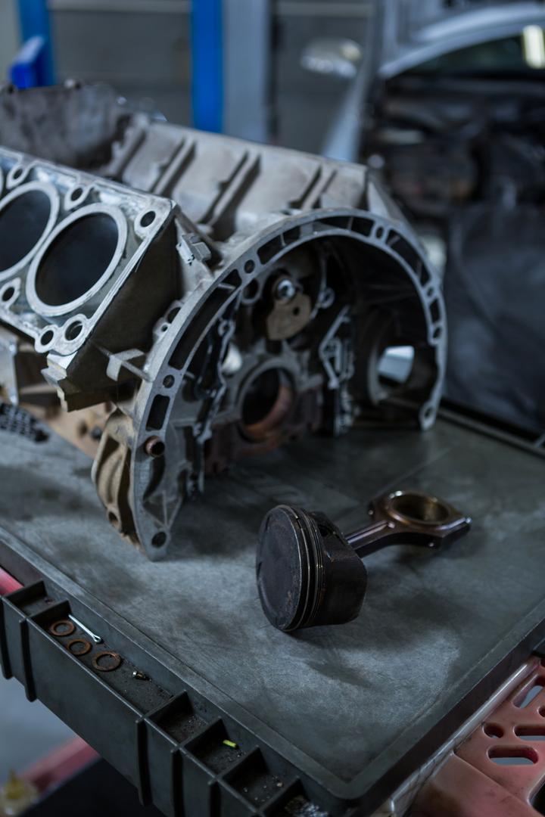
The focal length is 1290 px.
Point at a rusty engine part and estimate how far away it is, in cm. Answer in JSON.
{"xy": [334, 558], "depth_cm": 99.1}
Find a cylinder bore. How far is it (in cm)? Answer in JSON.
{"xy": [77, 259], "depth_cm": 112.3}
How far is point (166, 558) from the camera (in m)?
1.122
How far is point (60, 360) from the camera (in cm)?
103.4
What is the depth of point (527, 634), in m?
1.023
